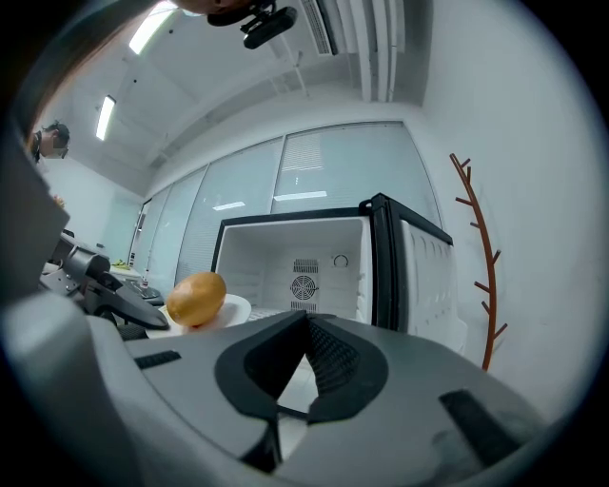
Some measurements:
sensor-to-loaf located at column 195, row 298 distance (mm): 141
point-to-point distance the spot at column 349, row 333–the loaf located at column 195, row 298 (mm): 172
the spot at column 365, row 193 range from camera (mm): 774
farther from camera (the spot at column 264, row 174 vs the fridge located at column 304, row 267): spot at column 264, row 174
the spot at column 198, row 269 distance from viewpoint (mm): 1030
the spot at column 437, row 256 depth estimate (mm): 281
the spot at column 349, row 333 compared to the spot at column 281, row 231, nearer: spot at column 349, row 333
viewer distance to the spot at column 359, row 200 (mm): 775
